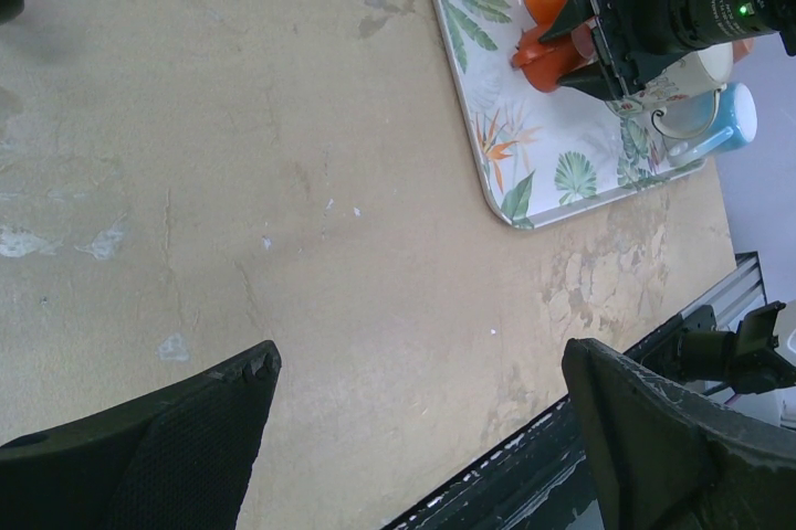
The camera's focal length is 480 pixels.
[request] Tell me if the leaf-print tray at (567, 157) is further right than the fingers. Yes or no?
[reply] Yes.
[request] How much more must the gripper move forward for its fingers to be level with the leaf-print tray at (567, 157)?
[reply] Something like 347 millimeters.
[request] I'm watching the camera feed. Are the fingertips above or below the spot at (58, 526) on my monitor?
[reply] In the photo, the fingertips are above the spot at (58, 526).
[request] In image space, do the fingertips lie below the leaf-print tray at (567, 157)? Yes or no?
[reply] Yes.
